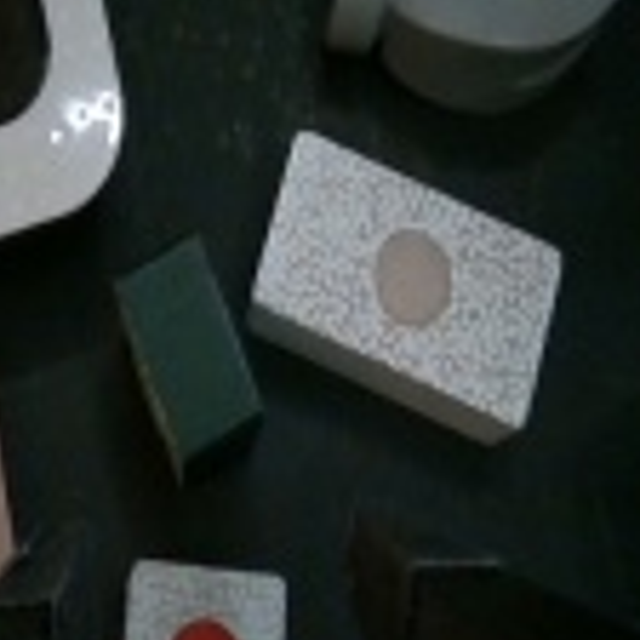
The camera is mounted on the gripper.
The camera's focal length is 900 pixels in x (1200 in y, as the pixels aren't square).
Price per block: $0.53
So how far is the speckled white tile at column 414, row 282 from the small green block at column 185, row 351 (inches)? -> 2.2
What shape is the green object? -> A rectangular block
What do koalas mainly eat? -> Koalas mainly eat eucalyptus leaves.
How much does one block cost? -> $0.53
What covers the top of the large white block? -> It is covered in small dark speckles, with a plain pinkish-beige spot in the middle.
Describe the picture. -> A dim view from above shows a green block, speckled white blocks and some shiny white objects on a dark surface.
